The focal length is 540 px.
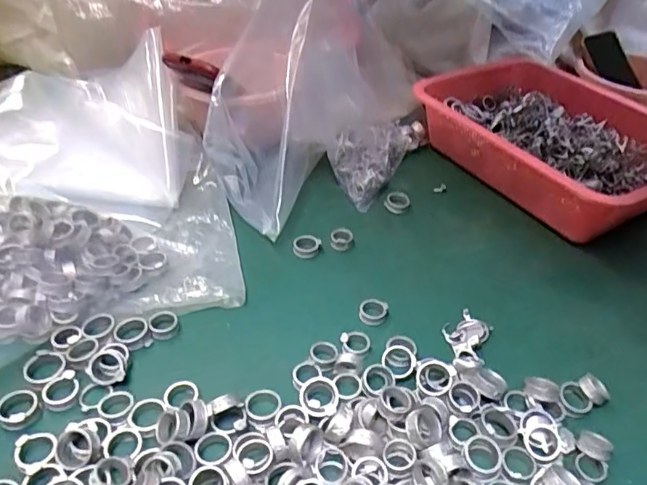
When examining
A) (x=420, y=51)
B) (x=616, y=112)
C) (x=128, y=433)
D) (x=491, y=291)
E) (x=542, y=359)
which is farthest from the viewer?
(x=420, y=51)

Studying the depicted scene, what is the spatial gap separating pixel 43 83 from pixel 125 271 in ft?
1.20

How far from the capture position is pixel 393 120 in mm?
667

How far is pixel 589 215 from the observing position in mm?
507

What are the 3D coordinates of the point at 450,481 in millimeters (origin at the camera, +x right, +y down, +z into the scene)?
(79, 149, 333)

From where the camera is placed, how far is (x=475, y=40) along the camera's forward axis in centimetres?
70.1

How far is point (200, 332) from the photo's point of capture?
1.482 feet

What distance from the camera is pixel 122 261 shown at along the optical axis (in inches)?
18.92

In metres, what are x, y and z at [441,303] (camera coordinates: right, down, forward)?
(0.105, 0.054, 0.475)

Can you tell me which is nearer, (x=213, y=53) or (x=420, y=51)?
(x=213, y=53)

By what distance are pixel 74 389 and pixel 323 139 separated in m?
0.37

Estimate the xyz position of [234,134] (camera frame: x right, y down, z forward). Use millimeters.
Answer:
(-90, -110, 559)

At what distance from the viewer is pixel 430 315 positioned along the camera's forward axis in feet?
1.52

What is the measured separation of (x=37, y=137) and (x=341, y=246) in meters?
0.40

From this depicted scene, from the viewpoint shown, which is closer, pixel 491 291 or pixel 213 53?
pixel 491 291

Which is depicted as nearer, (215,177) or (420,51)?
(215,177)

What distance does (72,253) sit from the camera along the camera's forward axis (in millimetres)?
483

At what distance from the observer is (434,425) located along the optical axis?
0.36 meters

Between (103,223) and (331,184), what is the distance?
23.4 centimetres

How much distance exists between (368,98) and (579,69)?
0.977 feet

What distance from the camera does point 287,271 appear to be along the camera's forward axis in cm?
50.3

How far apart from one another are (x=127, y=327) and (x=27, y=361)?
72 mm

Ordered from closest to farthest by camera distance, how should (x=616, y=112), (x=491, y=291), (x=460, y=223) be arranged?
(x=491, y=291) < (x=460, y=223) < (x=616, y=112)
